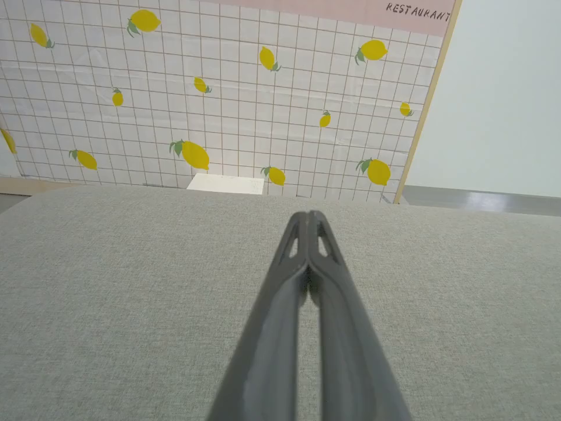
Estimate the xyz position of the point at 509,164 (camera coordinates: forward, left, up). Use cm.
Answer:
(111.3, -95.1, 19.2)

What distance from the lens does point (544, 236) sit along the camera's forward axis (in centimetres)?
39.3

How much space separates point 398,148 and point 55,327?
92.9 cm

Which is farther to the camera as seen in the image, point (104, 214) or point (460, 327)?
point (104, 214)

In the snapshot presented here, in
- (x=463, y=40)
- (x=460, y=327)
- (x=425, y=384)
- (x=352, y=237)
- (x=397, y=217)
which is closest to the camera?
(x=425, y=384)

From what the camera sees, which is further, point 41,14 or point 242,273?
point 41,14

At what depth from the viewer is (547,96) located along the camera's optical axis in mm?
959

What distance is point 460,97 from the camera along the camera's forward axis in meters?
0.975

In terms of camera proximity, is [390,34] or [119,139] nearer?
[390,34]

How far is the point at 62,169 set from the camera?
3.202 feet

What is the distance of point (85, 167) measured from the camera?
3.179ft

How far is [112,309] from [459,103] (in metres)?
1.181

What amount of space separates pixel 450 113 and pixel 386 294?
1.008 meters

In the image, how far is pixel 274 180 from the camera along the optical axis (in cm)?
98.1

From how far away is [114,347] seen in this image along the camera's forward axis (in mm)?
218

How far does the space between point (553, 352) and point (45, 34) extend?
1169 millimetres

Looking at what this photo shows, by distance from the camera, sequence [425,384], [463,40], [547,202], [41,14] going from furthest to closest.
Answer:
[547,202] > [463,40] > [41,14] > [425,384]

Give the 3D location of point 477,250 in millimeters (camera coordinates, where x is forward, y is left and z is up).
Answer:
(345, -246, -50)

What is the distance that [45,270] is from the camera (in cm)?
28.1

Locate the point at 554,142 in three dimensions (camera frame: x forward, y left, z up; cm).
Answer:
(105.7, -110.8, 27.2)

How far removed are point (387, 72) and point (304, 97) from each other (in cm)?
24.6

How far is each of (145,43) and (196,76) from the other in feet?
0.492

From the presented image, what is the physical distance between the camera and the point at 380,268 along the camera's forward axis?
0.301 meters
